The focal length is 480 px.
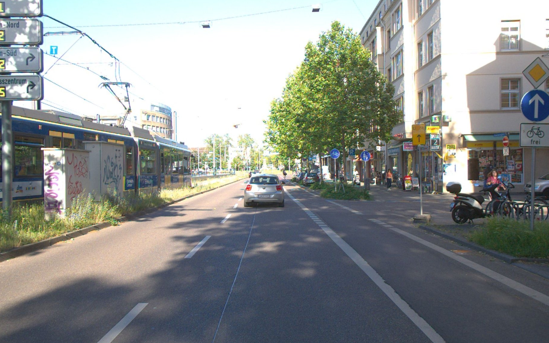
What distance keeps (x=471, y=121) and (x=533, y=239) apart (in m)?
22.9

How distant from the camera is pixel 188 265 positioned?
7773 millimetres

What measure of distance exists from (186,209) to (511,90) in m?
21.8

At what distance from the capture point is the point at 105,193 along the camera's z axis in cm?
1440

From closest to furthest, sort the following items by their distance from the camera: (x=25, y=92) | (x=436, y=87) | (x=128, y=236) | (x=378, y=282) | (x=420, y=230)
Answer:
(x=378, y=282)
(x=25, y=92)
(x=128, y=236)
(x=420, y=230)
(x=436, y=87)

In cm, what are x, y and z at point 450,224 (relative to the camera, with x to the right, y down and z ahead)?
(498, 141, 1364)

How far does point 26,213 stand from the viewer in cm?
1214

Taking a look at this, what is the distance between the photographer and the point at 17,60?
10477 mm

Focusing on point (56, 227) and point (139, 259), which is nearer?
point (139, 259)

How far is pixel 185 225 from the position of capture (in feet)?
45.8

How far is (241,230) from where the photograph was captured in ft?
41.7

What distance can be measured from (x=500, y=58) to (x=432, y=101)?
4913mm

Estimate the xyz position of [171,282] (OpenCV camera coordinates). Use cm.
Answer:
(-142, 145, 668)

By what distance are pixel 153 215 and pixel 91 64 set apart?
7.92m

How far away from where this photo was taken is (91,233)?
11757mm

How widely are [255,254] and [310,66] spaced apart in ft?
76.5

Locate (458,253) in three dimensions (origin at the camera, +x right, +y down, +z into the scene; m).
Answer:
(3.49, 1.49, 9.16)

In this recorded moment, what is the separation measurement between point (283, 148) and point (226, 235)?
45991 millimetres

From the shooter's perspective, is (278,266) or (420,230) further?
(420,230)

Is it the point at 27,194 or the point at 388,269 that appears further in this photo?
the point at 27,194

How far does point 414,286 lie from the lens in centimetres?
644

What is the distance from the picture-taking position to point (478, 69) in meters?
29.9

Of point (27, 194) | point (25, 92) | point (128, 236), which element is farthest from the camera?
point (27, 194)
